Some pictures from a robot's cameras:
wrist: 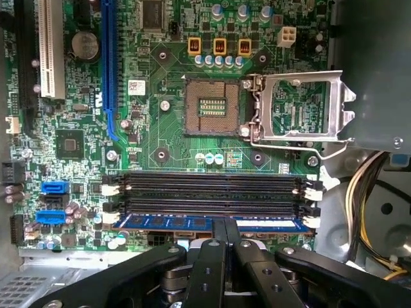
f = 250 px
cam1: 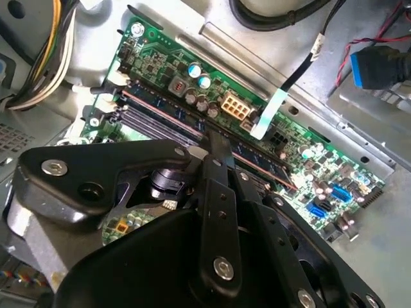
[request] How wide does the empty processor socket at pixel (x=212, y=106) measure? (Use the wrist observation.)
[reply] 39 mm
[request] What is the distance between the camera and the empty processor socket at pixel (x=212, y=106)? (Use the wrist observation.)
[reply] 194 mm
